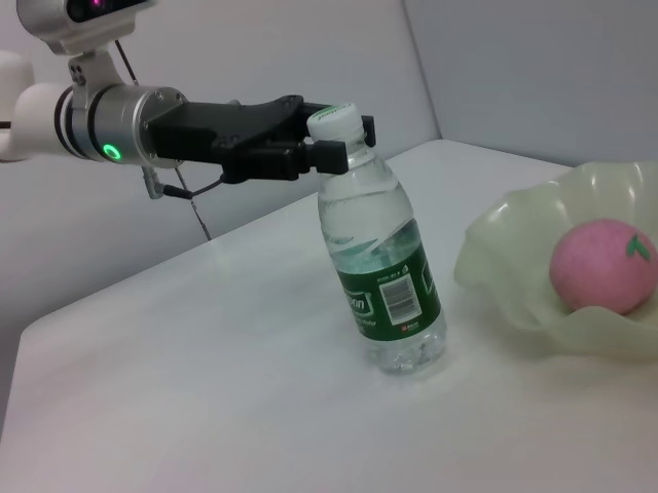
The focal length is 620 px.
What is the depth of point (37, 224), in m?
0.752
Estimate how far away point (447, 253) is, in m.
0.567
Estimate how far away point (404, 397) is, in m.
0.411
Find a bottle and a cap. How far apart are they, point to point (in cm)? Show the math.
Bottle: at (371, 233), depth ≈ 37.4 cm
Cap: at (336, 122), depth ≈ 35.7 cm
Offset across the image ≈ 6.7 cm
Depth offset = 37.4 - 35.7 = 1.7 cm
Total distance = sqrt(offset across the image^2 + depth offset^2) = sqrt(6.7^2 + 1.7^2) = 6.9 cm
